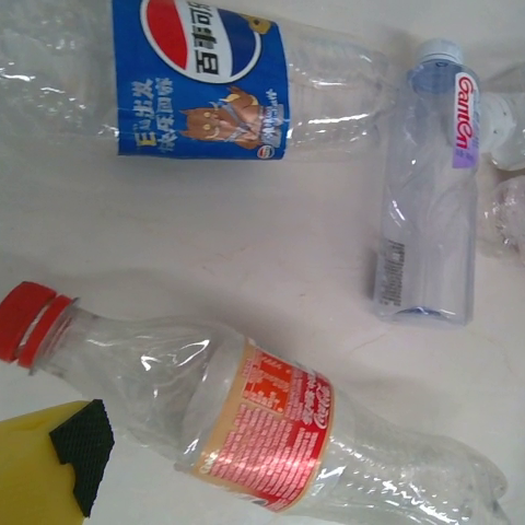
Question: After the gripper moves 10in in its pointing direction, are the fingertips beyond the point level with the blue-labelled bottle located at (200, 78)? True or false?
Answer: True.

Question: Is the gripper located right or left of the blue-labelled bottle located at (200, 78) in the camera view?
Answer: right

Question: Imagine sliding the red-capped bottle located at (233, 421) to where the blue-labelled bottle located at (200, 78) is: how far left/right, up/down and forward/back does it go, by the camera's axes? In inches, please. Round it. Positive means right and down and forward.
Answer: -1, -5, 1

